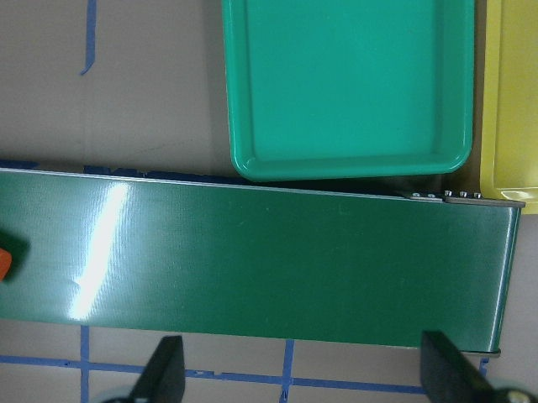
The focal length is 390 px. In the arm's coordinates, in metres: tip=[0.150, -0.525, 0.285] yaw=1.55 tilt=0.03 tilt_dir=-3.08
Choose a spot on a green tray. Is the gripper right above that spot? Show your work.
Green tray: pixel (348, 88)
Going straight down, the gripper lands at: (284, 242)
Offset right in the image ≈ 0.074 m
Offset up in the image ≈ 0.157 m
Image right, in the arm's axes = (cos(yaw), sin(yaw)) = (cos(1.55), sin(1.55)) = (0.021, 1.000)
Image up, in the arm's axes = (-sin(yaw), cos(yaw)) = (-1.000, 0.021)
Move = offset right * image right + offset up * image up = 0.074 * (0.021, 1.000) + 0.157 * (-1.000, 0.021) = (-0.155, 0.077) m
Goal = tip + move = (0.150, -0.525) + (-0.155, 0.077) = (-0.005, -0.448) m
Length of the move = sqrt((-0.155)^2 + 0.077^2) = 0.173 m
Lined up (within 0.02 m)? 0.173 >= 0.02, so no
